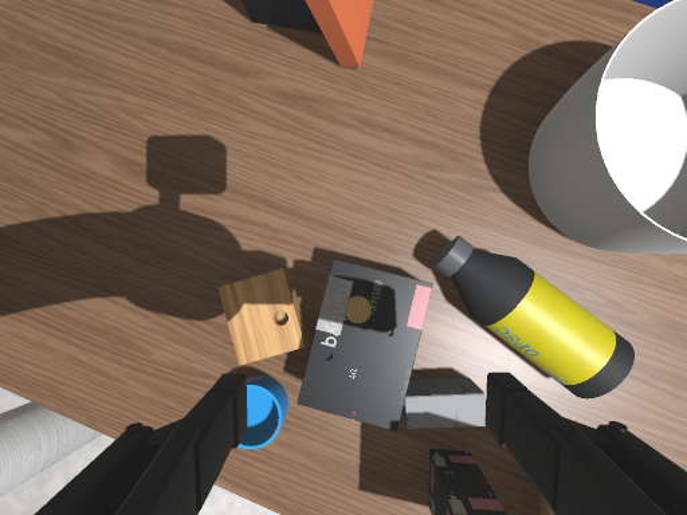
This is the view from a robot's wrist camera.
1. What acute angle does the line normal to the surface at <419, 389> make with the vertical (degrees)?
89
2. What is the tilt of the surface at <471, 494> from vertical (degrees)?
0
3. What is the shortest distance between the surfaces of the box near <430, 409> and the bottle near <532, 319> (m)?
0.039
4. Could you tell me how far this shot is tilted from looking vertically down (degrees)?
4
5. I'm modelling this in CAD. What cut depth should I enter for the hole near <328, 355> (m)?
0.004
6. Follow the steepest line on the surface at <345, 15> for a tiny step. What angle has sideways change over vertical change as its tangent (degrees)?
15
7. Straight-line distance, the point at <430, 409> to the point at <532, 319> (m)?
0.094
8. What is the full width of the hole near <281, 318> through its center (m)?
0.012
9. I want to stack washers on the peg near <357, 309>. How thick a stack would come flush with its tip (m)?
0.007
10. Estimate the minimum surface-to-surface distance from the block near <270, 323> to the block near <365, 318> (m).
0.007
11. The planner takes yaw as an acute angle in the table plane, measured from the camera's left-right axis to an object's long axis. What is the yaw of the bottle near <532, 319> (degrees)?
38
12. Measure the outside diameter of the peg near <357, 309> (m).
0.018
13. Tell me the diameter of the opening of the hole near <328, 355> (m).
0.007
